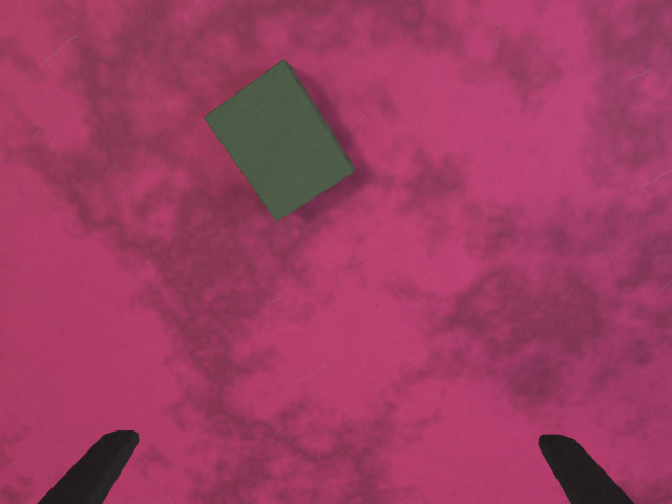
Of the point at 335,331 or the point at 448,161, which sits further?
the point at 335,331

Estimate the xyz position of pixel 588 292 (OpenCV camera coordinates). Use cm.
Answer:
(17.3, 2.8, 29.7)

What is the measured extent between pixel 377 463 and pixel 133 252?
246 millimetres

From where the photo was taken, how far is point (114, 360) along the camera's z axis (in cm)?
32.6

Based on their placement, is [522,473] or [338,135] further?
[522,473]

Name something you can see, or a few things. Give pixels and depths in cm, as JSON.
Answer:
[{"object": "block", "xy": [280, 141], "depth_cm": 24.0}]

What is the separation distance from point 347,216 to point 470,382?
0.155 metres

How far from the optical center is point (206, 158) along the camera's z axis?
280 millimetres

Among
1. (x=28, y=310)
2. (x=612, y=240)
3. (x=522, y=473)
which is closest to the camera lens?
(x=612, y=240)

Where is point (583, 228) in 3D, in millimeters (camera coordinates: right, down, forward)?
(162, -16, 285)

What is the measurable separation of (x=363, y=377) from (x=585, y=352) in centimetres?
16.0

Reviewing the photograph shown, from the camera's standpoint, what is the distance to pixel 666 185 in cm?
27.5

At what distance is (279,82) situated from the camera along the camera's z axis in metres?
0.231

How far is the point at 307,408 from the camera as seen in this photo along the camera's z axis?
0.333m

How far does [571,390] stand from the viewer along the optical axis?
0.320 meters

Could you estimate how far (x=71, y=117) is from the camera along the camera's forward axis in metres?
0.275

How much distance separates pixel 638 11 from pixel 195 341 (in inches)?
13.79

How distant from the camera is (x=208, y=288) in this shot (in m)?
0.306
